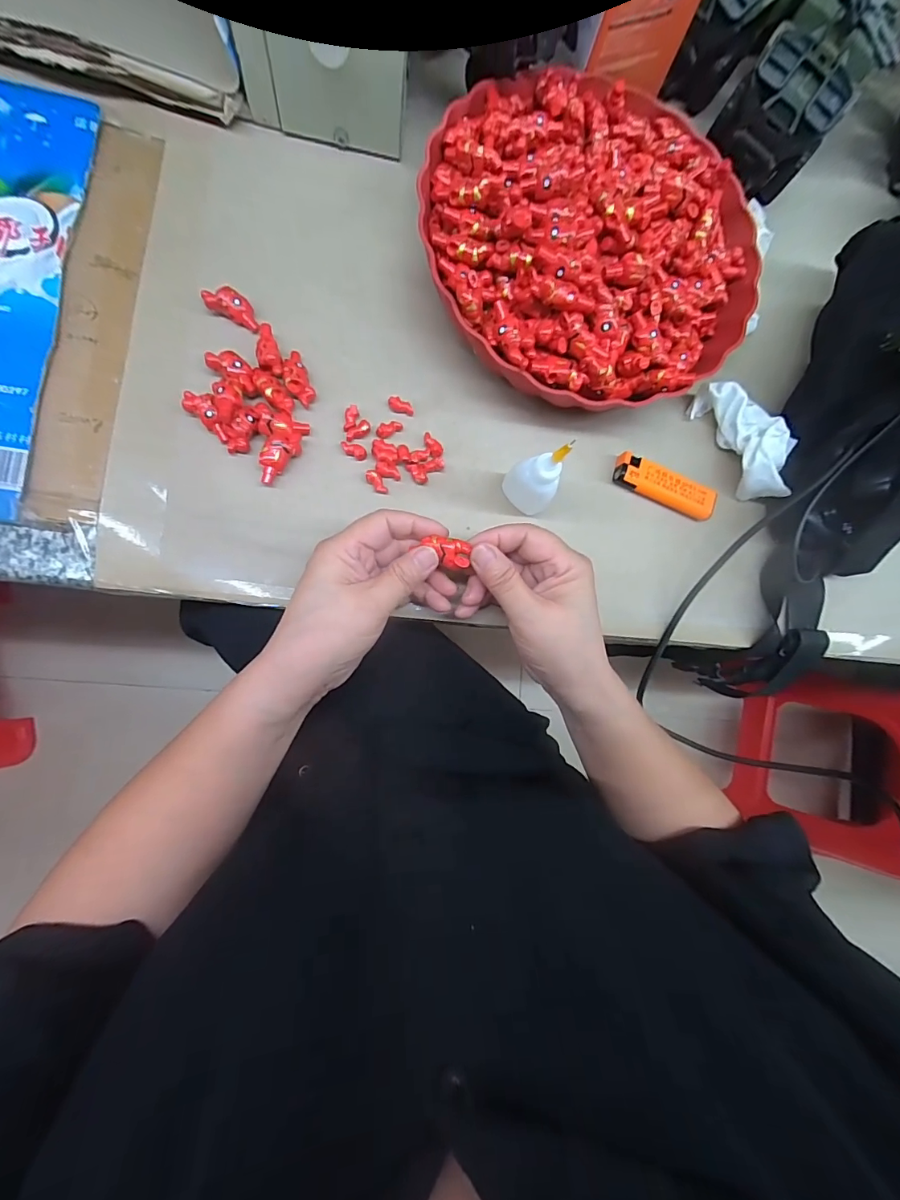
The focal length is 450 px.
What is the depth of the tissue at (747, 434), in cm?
33.5
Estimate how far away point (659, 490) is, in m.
0.33
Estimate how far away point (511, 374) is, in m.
0.27
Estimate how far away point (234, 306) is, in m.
0.29
